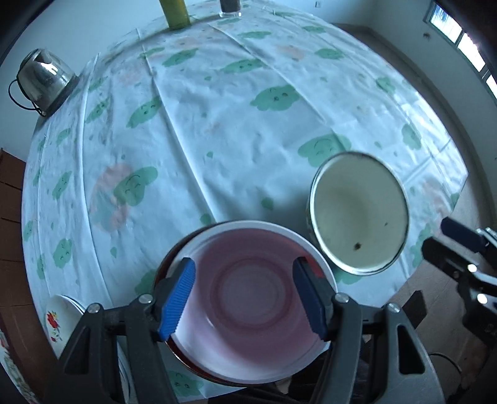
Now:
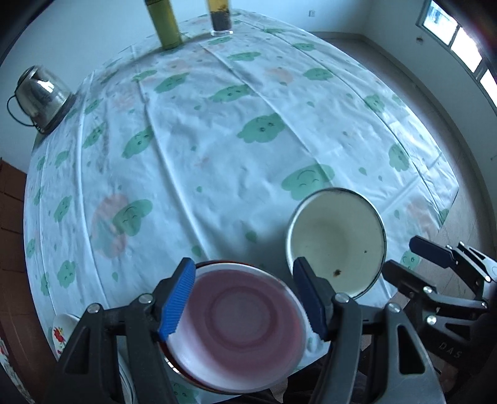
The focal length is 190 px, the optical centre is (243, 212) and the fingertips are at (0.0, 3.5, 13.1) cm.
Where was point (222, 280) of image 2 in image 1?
[232, 251]
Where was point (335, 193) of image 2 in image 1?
[357, 158]
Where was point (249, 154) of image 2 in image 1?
[263, 121]
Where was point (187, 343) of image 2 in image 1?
[193, 328]
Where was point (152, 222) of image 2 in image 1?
[157, 190]
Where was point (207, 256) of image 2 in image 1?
[218, 225]
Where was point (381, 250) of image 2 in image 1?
[403, 223]
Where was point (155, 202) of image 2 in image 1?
[161, 169]
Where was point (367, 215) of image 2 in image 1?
[389, 185]
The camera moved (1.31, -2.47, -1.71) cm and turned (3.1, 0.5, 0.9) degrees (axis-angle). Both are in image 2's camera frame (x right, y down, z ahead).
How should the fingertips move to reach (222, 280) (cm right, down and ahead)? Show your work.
Same point in image 1: (232, 251)
Lens distortion: too large to triangulate
Depth by eye ≈ 14.4 cm
Right of the camera ≈ -1.6 cm
Down from the camera ≈ 5.4 cm
From the fingertips = (right, down, depth) - fingertips = (-1.6, 5.4, 14.4) - (0.0, 3.5, 13.1) = (-1.6, 1.9, 1.3) cm
If I closed now, would that point be between the fingertips? no
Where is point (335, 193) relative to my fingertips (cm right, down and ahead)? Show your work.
Same point in image 1: (357, 158)
Lens distortion: too large to triangulate
Depth by eye ≈ 16.4 cm
Right of the camera ≈ 8.8 cm
Down from the camera ≈ -1.8 cm
From the fingertips = (right, down, depth) - fingertips = (8.8, -1.8, 16.4) - (0.0, 3.5, 13.1) = (8.8, -5.3, 3.3) cm
If I closed now, would that point be between the fingertips? no
